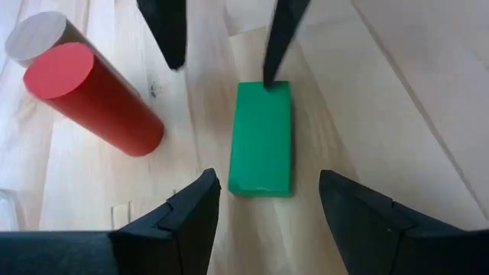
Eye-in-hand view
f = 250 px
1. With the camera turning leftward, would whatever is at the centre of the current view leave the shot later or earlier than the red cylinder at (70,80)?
earlier
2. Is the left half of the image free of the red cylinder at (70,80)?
no
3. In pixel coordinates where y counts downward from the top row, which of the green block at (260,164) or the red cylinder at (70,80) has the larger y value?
the green block
